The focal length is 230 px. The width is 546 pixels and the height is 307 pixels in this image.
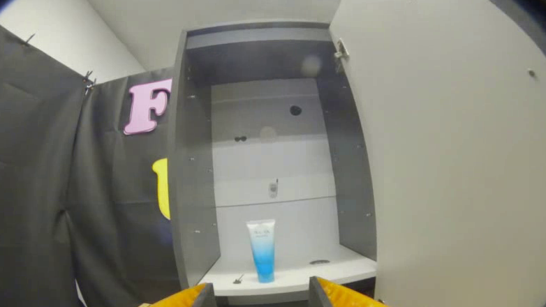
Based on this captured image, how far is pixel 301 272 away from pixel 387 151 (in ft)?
1.114

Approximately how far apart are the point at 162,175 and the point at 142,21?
209.9 centimetres

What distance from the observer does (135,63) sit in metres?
2.229

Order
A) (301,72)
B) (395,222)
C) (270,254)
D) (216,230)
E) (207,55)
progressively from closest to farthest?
1. (395,222)
2. (270,254)
3. (207,55)
4. (216,230)
5. (301,72)

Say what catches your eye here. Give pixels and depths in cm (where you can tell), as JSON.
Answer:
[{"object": "cabinet door", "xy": [463, 151]}, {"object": "tube", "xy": [262, 250], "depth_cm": 39.0}]

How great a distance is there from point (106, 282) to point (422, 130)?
135.6 centimetres

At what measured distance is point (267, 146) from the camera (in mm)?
730

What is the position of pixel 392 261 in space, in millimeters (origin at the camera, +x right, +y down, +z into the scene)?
(216, 209, 310)

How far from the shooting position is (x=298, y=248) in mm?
638

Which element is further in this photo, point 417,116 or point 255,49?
point 255,49

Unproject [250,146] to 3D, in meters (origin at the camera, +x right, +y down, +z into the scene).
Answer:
(-0.074, -0.028, 0.728)

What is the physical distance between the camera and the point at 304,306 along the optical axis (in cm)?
54.0

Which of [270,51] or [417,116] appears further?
[270,51]

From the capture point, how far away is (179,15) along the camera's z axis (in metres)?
1.743

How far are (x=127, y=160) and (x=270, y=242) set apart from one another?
88.3 cm

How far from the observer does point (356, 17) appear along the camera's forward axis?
1.193 feet

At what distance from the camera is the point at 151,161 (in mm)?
930

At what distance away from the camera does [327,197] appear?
0.686 meters
